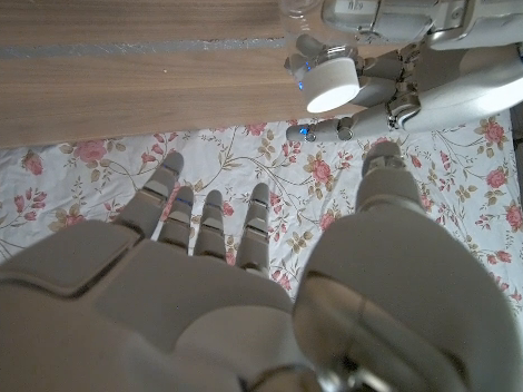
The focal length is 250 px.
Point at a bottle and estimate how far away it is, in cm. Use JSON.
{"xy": [323, 50], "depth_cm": 17.4}
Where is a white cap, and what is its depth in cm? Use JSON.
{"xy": [329, 90], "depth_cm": 17.2}
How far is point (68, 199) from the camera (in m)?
0.506
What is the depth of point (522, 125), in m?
1.421
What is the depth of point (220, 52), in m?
0.336
